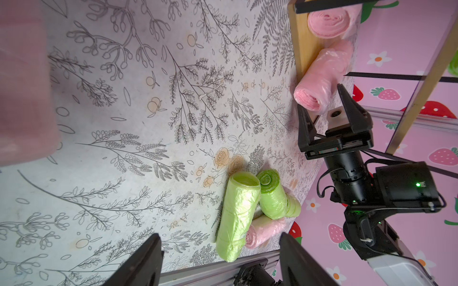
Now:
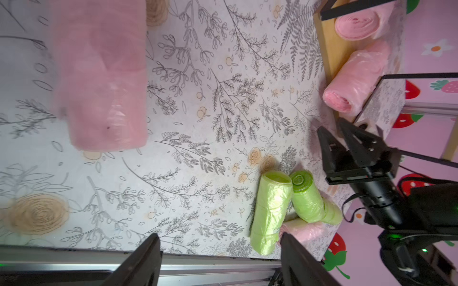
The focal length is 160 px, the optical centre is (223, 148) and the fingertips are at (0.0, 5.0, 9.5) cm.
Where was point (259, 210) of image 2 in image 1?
[226, 216]
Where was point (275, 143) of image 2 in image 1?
[244, 142]
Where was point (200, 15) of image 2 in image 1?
out of view
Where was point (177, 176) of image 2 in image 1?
[121, 188]
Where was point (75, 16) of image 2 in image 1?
out of view
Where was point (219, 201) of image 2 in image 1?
[180, 211]
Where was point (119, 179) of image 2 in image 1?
[15, 202]
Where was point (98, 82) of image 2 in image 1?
out of view
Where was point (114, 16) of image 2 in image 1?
out of view
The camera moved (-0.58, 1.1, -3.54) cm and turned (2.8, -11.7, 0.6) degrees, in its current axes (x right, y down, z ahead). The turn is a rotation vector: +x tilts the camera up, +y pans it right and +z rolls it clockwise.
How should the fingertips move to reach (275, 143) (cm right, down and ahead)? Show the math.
In image 1: (244, 142)
Lens distortion: small
Corrected for the turn = (244, 142) rotated by (-2.8, 11.7, -0.6) degrees = (279, 149)
Parallax in y = 149 − 143 = 6 px, too small to triangulate
Depth ≈ 28.0 cm
Right of the camera = (x − centre x) × depth ÷ focal length = (275 − 223) × 28.0 ÷ 160 = 9.1 cm
Down from the camera = (y − centre y) × depth ÷ focal length = (143 − 148) × 28.0 ÷ 160 = -0.9 cm
From the fingertips = (right, down, depth) − fingertips = (9.1, -0.9, 28.0) − (0.0, 5.0, 9.5) = (9.1, -5.9, 18.5) cm
Between the fingers? no
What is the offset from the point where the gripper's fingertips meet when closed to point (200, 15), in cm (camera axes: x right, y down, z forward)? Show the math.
In image 1: out of view, so can't triangulate
Depth ≈ 16.1 cm
Right of the camera ≈ -2.3 cm
Down from the camera ≈ -12.5 cm
From the fingertips = (right, down, depth) − fingertips = (-2.3, -12.5, 16.1) − (0.0, 5.0, 9.5) = (-2.3, -17.5, 6.6) cm
Between the fingers? no
